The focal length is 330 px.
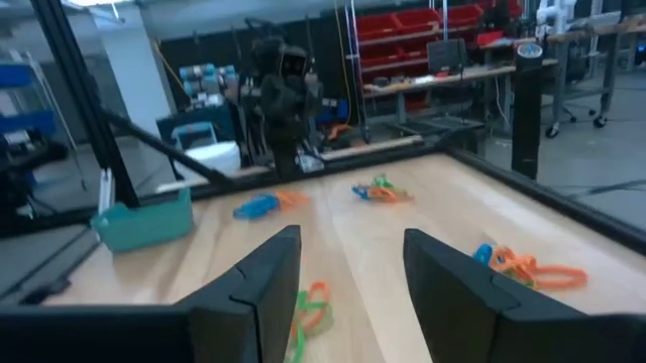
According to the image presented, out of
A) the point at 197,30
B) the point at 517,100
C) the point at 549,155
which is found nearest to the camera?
the point at 517,100

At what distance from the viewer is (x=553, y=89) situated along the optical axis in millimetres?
2863

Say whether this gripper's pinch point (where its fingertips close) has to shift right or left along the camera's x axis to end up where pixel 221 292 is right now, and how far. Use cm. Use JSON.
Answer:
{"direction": "left", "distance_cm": 3.0}

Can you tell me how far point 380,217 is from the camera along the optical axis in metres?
0.519

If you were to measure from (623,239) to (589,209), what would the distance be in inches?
2.49

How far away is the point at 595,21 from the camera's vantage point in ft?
7.896

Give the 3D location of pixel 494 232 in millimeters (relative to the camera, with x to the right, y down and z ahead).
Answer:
(222, 65, 426)

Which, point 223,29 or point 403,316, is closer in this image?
point 403,316

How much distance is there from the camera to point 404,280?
367 millimetres

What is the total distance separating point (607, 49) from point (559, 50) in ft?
2.616

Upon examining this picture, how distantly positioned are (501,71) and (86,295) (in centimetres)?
312.4

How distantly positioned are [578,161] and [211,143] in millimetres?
2868

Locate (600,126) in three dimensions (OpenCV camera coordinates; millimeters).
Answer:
(2615, -534, 3073)

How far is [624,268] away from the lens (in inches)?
12.88

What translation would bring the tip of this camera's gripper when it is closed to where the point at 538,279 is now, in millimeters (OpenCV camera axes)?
(210, 81, 224)

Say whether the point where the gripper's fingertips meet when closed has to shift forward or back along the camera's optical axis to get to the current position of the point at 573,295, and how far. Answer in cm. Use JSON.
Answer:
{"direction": "forward", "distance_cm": 19.6}

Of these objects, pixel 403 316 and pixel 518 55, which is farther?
pixel 518 55

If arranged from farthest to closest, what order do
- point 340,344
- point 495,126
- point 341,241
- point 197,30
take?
point 495,126, point 197,30, point 341,241, point 340,344

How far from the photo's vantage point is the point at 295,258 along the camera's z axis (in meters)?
0.088

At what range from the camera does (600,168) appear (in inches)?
90.06

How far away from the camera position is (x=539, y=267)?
1.128 feet

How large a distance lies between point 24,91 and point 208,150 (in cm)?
183.6

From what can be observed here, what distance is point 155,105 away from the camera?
11.010 ft

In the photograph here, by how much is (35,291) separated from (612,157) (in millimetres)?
3233

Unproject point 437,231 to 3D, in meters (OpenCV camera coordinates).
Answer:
(0.157, 0.067, 0.452)

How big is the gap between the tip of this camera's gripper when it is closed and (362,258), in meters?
0.325

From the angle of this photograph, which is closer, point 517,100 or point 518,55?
point 518,55
